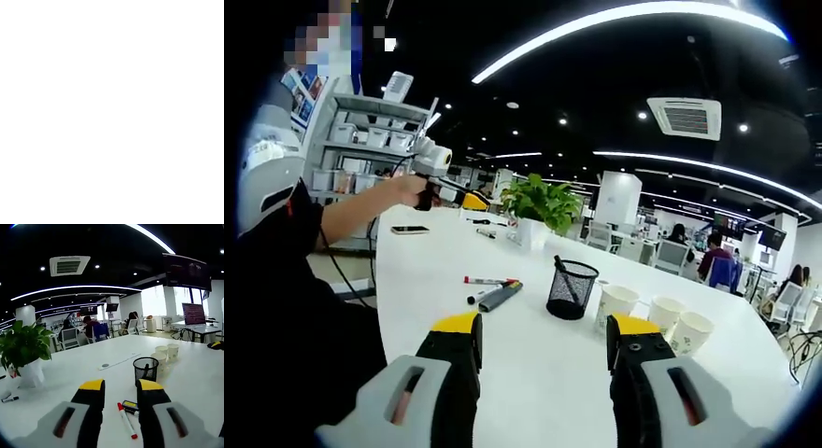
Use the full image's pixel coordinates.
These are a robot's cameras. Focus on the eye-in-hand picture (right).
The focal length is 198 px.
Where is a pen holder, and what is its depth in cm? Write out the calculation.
Pixel: (573, 289)
Opposite edges: (551, 284), (589, 296)
Apparent span = √((589 - 551)² + (296 - 284)²) = 40 px
True span ≈ 7.5 cm
Depth = focal length · true span / apparent span = 198 · 7.5 / 40 = 37.1 cm
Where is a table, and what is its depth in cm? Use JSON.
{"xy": [523, 392], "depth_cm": 16.2}
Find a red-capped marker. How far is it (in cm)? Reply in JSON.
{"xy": [488, 280], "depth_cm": 44.6}
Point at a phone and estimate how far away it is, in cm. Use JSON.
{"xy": [411, 228], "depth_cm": 68.2}
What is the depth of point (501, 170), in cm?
530.9
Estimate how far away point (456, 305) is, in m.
0.309
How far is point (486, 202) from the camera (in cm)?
39.2
